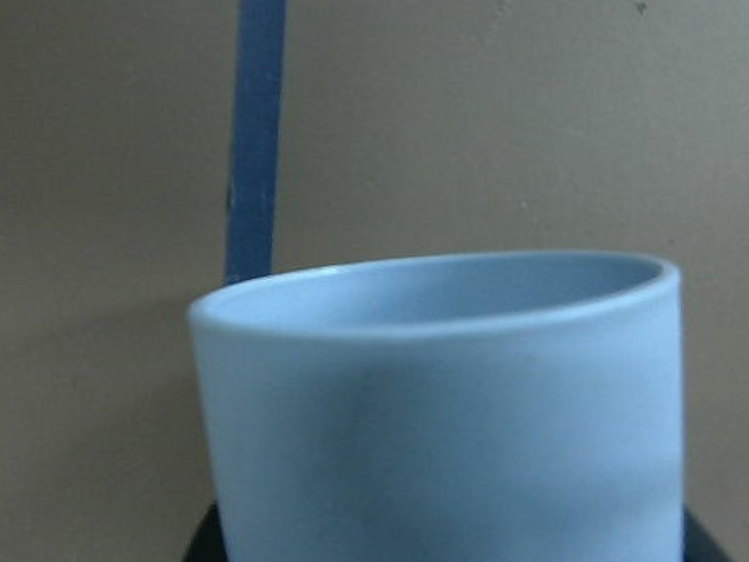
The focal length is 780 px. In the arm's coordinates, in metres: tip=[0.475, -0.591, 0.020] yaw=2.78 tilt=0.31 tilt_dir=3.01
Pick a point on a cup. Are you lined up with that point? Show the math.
Cup: at (444, 431)
Where the gripper would land: (441, 528)
Error right in the image ≈ -0.014 m
Error up in the image ≈ 0.032 m
Image right, in the arm's axes = (cos(yaw), sin(yaw)) = (cos(2.78), sin(2.78)) = (-0.935, 0.354)
Image up, in the arm's axes = (-sin(yaw), cos(yaw)) = (-0.354, -0.935)
Move = error right * image right + error up * image up = -0.014 * (-0.935, 0.354) + 0.032 * (-0.354, -0.935) = (0.002, -0.035) m
New position = tip + move = (0.475, -0.591) + (0.002, -0.035) = (0.477, -0.626) m
Length of the move = sqrt(0.002^2 + (-0.035)^2) = 0.035 m
Lined up (within 0.02 m)? 0.035 >= 0.02, so no
